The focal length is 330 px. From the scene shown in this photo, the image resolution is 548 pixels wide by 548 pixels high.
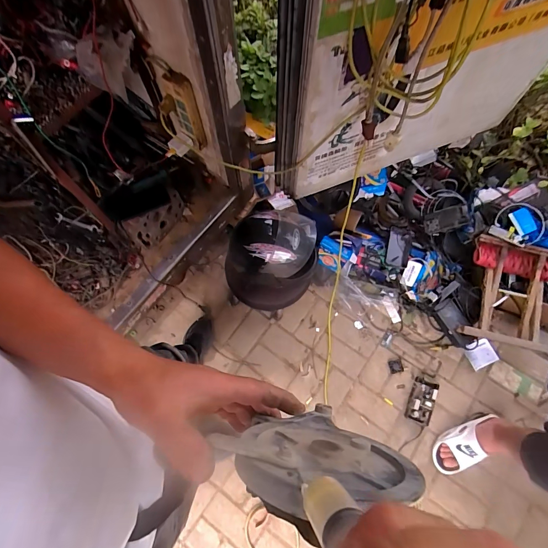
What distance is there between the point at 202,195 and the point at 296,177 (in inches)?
14.54

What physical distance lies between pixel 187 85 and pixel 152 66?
108 millimetres

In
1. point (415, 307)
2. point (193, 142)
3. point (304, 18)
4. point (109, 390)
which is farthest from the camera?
point (415, 307)

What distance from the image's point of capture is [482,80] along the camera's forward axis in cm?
91.8

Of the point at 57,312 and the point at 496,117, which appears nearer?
the point at 57,312

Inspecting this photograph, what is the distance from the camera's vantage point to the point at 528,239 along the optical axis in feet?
4.067

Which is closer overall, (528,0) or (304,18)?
(304,18)

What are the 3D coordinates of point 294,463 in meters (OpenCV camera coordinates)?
(0.012, 0.118, 0.202)

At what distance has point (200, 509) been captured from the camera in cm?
113.5

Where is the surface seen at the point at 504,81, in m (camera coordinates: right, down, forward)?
(0.634, -0.526, 0.955)

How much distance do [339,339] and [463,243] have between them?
596 mm

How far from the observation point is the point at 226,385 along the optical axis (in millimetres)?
254

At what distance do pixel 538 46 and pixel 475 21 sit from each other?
0.295m

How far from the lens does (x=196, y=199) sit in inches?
46.85

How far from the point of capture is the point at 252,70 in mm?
1211

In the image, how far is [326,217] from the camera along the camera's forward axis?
142.5cm

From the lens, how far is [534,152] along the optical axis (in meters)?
1.396

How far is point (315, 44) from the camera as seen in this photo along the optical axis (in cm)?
65.2

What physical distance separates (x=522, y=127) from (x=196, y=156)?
1.089m

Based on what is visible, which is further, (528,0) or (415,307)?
(415,307)

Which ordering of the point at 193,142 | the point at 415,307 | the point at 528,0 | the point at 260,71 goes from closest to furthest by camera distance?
the point at 528,0, the point at 193,142, the point at 260,71, the point at 415,307

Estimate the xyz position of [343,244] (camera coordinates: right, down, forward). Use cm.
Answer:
(27.1, -11.1, 131.6)

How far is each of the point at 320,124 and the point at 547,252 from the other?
0.969 meters
